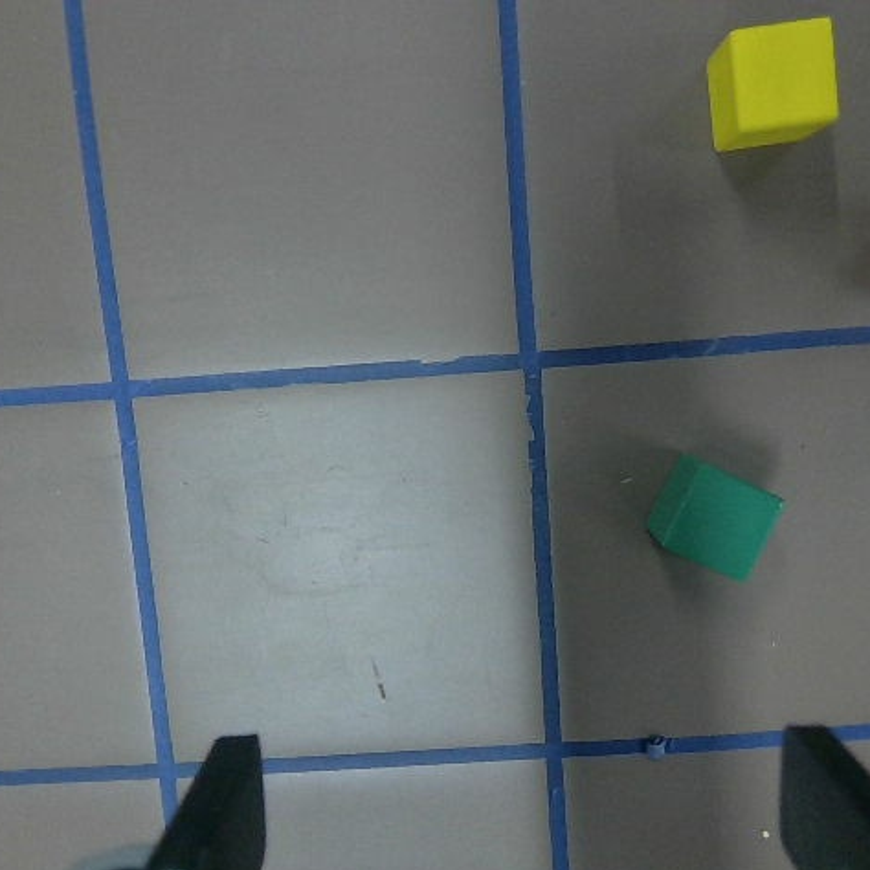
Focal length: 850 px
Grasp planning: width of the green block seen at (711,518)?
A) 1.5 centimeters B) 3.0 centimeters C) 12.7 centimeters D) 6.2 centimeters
D)
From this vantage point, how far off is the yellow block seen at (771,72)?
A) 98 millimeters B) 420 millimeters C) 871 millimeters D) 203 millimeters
B)
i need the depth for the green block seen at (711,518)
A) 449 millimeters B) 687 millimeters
A)
